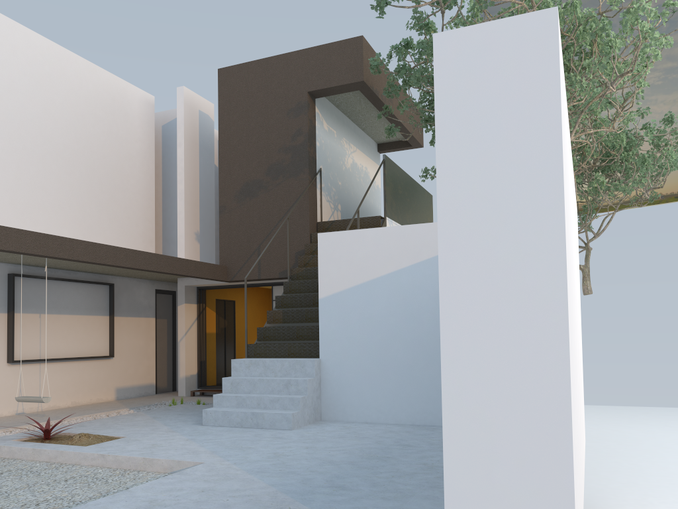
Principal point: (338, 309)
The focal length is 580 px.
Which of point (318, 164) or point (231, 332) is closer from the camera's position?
point (318, 164)

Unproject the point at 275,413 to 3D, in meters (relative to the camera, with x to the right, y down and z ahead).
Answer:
(-0.69, 1.13, 6.35)

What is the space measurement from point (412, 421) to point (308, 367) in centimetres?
135

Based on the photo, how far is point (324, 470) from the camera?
4380 mm

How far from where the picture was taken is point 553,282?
220 centimetres

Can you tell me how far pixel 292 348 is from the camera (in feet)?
24.1

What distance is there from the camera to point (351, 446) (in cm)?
531

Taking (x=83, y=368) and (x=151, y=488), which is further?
(x=83, y=368)

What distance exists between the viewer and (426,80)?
7.69m

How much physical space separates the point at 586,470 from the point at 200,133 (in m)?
8.96

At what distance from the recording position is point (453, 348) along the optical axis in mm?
2344

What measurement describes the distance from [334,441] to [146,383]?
21.2 ft

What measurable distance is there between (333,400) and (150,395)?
5.43m

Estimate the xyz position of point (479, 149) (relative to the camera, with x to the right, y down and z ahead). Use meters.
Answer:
(0.56, -0.64, 2.33)

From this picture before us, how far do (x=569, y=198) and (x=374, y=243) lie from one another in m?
3.97

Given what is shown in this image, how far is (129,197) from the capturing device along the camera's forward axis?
10.7 metres

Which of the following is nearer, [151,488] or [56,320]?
[151,488]

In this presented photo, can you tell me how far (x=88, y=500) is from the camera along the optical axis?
409 cm

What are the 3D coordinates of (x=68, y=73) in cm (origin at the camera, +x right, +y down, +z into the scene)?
(-441, -385, 954)

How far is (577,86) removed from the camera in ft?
23.3

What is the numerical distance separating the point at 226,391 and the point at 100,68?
6.66m

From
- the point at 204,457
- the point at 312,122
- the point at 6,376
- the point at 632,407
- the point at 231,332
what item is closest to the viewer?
the point at 204,457

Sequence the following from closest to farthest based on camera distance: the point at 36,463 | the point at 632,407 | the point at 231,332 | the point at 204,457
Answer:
the point at 204,457 → the point at 36,463 → the point at 231,332 → the point at 632,407
